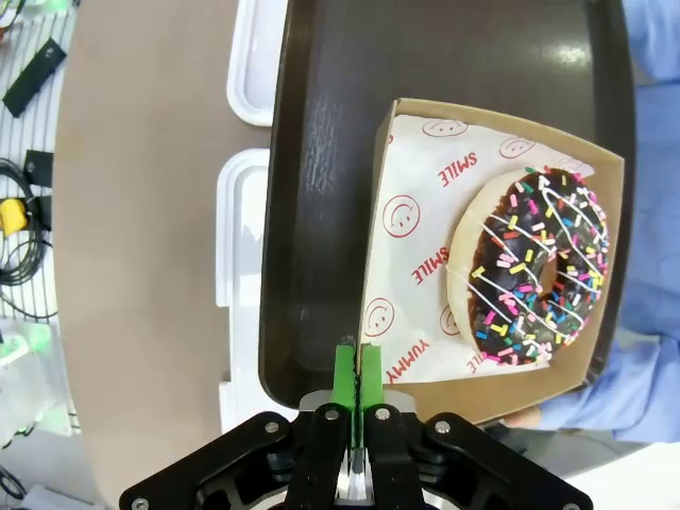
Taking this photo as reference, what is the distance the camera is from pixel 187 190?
426mm

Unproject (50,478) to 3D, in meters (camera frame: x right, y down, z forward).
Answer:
(-1.475, 1.090, 1.321)

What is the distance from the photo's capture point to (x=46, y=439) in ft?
4.23

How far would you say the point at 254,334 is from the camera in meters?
0.46

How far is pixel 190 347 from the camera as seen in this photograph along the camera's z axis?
1.501 feet

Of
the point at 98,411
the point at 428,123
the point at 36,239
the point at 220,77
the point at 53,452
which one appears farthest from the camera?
the point at 53,452

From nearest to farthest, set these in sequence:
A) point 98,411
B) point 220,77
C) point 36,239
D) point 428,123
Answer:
point 428,123
point 220,77
point 98,411
point 36,239

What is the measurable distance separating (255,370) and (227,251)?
0.517 feet

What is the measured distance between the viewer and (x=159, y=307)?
44.4 centimetres

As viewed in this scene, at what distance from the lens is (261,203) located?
43.4cm

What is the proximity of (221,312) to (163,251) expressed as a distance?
105 millimetres

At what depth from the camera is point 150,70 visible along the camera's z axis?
1.289 ft

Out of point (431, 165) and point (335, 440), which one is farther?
point (431, 165)

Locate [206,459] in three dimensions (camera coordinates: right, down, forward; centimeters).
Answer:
(-3.3, 4.8, 8.2)

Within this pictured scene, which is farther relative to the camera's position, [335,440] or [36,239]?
[36,239]

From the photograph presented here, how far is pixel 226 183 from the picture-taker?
40.7 centimetres

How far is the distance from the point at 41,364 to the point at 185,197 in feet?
1.54

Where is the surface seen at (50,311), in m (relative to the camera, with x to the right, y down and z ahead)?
(-0.526, 0.087, 0.554)

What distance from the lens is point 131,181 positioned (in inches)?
16.28

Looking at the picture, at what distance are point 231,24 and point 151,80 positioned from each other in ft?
0.39

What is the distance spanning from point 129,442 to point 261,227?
37.7 centimetres

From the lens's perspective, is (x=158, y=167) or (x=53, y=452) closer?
(x=158, y=167)

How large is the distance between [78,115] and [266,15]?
270 mm
